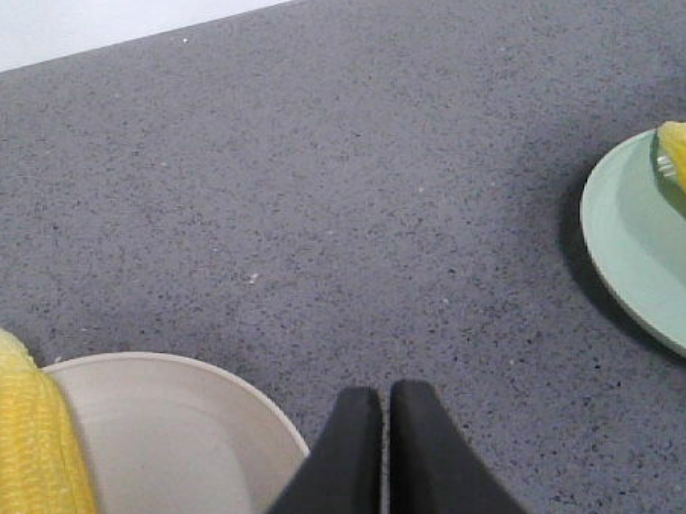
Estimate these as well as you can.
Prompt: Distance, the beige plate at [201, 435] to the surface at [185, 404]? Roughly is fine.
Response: Around 17 millimetres.

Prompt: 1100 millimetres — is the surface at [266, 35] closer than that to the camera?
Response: Yes.

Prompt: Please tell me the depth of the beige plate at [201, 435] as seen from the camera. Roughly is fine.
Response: Around 341 millimetres.

